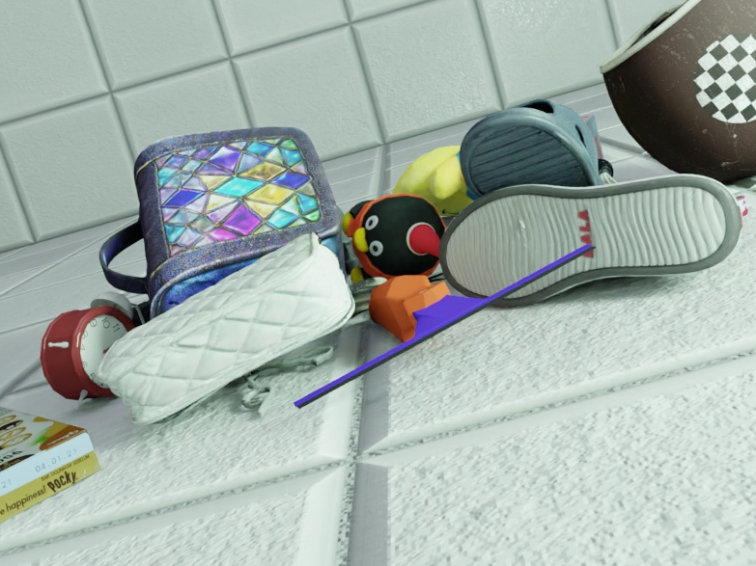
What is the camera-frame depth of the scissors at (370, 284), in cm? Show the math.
Edges: (354, 303), (441, 272)
Physical size parallel to the image plane ≈ 8.5 cm
Size in the image = √((441 - 354)² + (303 - 272)²) = 92 px
Focal length ≈ 890 px
Depth = focal length × physical size / size in the image = 890 × 8.5 / 92 = 82.2 cm
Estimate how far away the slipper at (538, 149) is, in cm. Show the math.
Edges: (458, 155), (596, 138)
Physical size parallel to the image plane ≈ 12.4 cm
Size in the image = √((596 - 458)² + (155 - 138)²) = 139 px
Depth = focal length × physical size / size in the image = 890 × 12.4 / 139 = 79.4 cm
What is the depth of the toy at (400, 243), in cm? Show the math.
Edges: (341, 228), (445, 228)
Physical size parallel to the image plane ≈ 10.4 cm
Size in the image = 445 - 341 = 104 px
Depth = focal length × physical size / size in the image = 890 × 10.4 / 104 = 89.0 cm
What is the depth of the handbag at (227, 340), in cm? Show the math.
Edges: (115, 395), (341, 270)
Physical size parallel to the image plane ≈ 20.3 cm
Size in the image = √((341 - 115)² + (395 - 270)²) = 258 px
Depth = focal length × physical size / size in the image = 890 × 20.3 / 258 = 70.0 cm
